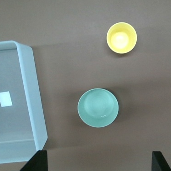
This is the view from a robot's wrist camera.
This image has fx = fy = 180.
I need the width of the bowl seen at x=98, y=107. (Unit: mm) Number only. 125
The bowl seen at x=98, y=107 and the cup seen at x=121, y=38: distance, in mm? Number only. 227
